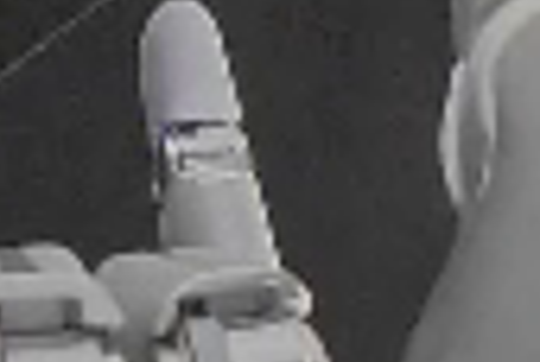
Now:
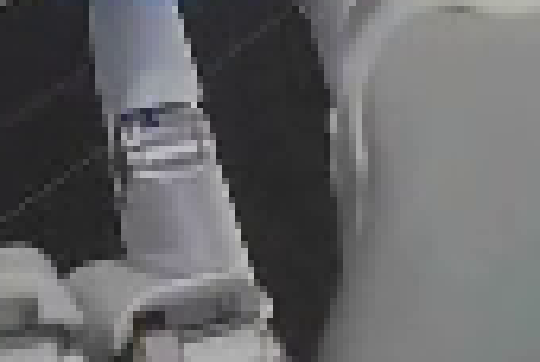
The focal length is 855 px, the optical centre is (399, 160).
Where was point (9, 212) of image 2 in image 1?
[79, 10]
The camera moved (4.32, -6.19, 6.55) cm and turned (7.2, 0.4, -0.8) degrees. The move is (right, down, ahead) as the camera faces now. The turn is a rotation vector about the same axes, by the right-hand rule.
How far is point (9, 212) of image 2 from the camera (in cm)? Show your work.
In image 1: (79, 10)
Lens distortion: too large to triangulate
Depth ≈ 76.7 cm
